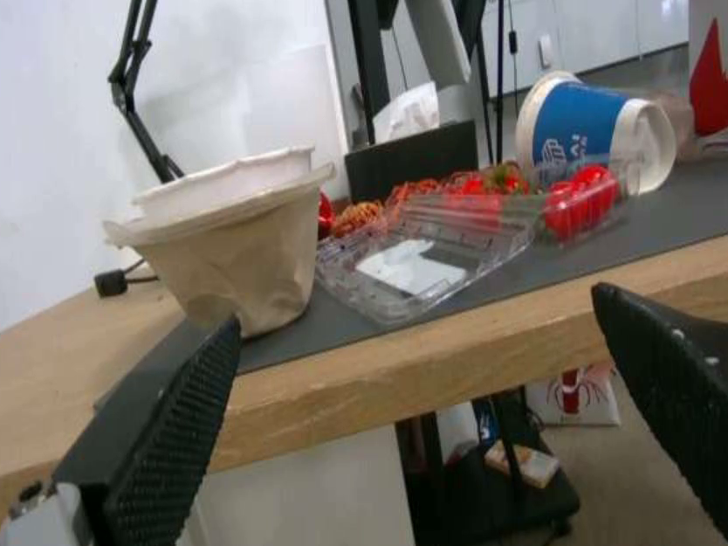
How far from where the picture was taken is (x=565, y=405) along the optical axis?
4.466ft

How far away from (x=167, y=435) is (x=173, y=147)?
80.9 centimetres

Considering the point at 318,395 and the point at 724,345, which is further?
the point at 318,395

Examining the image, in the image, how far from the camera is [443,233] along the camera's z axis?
1.036 ft

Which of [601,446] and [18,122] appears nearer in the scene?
[18,122]

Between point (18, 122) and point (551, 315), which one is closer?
point (551, 315)

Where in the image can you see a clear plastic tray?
(430, 259)

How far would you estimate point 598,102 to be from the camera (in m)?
0.339

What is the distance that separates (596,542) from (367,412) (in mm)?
1081

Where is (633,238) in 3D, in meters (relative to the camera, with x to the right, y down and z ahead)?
(0.159, -0.015, 0.243)

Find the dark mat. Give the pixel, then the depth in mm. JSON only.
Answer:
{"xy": [702, 198], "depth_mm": 272}

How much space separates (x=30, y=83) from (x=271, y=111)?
437 mm

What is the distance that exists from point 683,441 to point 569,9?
2824 mm

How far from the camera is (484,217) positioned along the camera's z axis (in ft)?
0.937

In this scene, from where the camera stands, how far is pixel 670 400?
0.085m

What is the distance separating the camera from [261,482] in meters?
0.910

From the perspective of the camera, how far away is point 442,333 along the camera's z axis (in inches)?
8.10

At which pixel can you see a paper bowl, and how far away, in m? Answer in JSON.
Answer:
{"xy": [230, 245], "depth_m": 0.218}

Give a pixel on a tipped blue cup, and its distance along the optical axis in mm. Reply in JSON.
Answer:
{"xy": [592, 128], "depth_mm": 338}

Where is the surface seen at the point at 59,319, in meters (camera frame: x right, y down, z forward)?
(-0.395, 0.046, 0.564)

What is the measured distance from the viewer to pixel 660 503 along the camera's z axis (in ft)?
3.421
